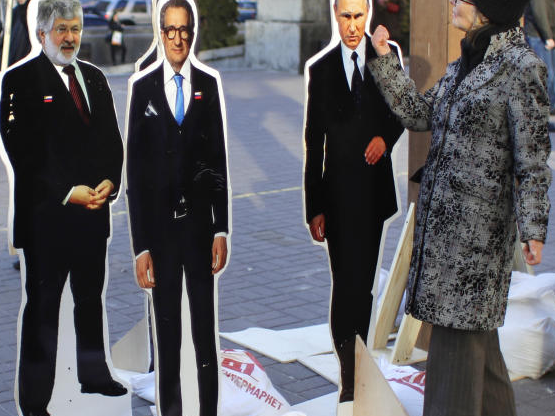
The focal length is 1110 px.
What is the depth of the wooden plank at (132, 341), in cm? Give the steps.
Opposite edges: (143, 317), (143, 372)
Physical span ≈ 27.7 cm
Apparent span = 372 - 317 = 55 px
Depth = focal length · physical span / apparent span = 1110 · 27.7 / 55 = 559.0 cm
